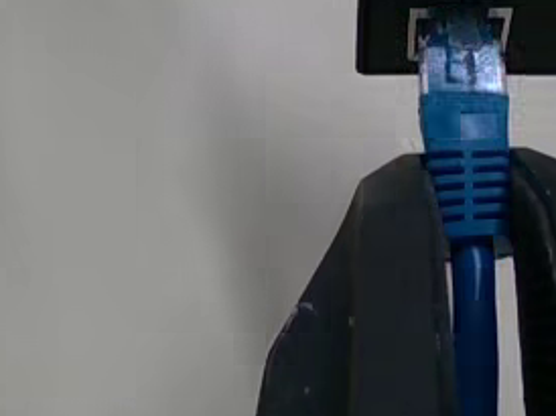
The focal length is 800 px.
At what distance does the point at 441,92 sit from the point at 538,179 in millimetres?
21

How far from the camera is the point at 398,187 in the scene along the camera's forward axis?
0.083 m

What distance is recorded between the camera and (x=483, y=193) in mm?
92

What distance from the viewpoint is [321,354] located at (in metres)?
0.069

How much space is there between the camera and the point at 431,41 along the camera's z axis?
0.101m

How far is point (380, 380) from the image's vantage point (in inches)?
2.47

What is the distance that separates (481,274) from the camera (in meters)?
0.093

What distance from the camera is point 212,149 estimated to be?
0.202 m

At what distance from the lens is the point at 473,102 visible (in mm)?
97

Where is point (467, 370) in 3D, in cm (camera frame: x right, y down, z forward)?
(2.2, 1.8, 9.1)

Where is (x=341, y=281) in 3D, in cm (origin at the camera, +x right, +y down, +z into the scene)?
(0.6, 0.7, 7.6)

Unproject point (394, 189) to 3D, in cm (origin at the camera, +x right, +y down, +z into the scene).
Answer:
(1.2, -0.2, 8.3)

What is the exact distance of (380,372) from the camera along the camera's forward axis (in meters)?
0.063

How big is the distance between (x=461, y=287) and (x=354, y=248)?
0.074ft
